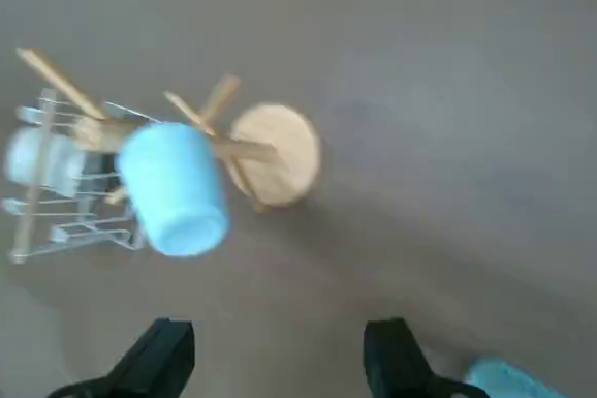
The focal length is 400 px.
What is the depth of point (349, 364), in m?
0.603
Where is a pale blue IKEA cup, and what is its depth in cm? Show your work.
Position in the image: (166, 165)
Endpoints: (149, 124), (204, 251)
Size in the image = sqrt((204 - 149)^2 + (251 - 124)^2) = 138 px
Physical size: about 10.6 cm
Distance = focal length * physical size / size in the image = 400 * 10.6 / 138 = 30.7 cm
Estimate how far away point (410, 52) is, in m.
0.544
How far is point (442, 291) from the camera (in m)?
0.552
